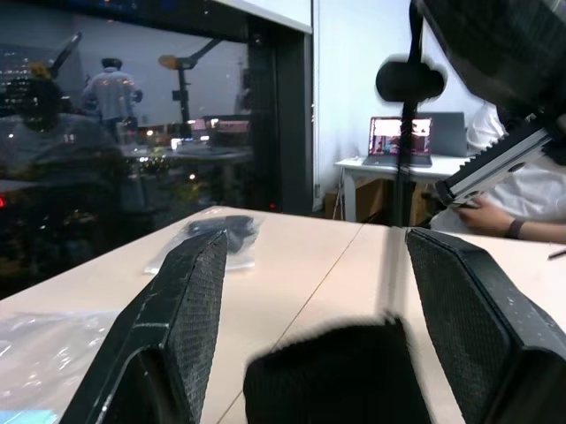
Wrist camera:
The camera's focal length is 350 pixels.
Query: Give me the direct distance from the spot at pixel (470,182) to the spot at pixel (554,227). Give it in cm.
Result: 92.0 cm
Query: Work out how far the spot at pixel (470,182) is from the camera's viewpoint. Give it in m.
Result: 0.135 m
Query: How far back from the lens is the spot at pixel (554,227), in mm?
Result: 836 mm
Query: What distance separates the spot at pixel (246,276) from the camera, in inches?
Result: 21.5 in
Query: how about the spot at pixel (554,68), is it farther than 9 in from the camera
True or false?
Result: false
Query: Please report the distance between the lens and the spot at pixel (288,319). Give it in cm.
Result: 43.2 cm
